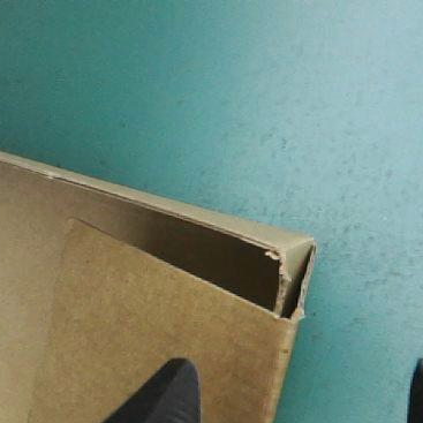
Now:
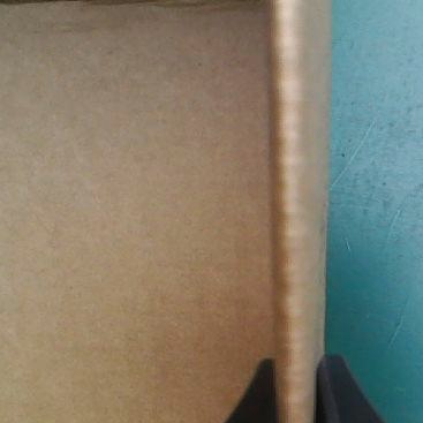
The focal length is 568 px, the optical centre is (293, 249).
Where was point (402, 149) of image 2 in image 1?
[337, 275]
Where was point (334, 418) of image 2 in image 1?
on the gripper
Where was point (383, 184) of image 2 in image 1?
[313, 315]
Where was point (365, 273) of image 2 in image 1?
[289, 418]
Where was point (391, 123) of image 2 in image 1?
[325, 243]
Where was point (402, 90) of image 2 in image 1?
[340, 205]
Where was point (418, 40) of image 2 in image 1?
[361, 148]
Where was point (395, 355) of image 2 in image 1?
out of view
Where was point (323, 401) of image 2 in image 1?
on the gripper
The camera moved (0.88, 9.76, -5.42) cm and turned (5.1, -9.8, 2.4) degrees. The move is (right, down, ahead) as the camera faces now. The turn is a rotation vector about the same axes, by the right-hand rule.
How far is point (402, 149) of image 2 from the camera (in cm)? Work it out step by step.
Match in image 1: (337, 275)
Lens distortion: small
Without the rotation = (337, 275) rotated by (-5.1, 9.8, -2.4) degrees = (440, 324)
Disparity in y = 324 - 149 = 175 px
Pixels from centre = 324 - 249 = 75 px
Depth = (focal length · move down - pixels from centre · move ahead) / disparity = (568 · 9.76 - 75 · (-5.42)) / 175 = (5543.68 - (-406.5)) / 175 = 5950.18 / 175 = 34.0 cm
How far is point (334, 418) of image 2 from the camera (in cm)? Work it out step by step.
Match in image 1: it moves with the camera, so can't triangulate
Depth ≈ 9.2 cm
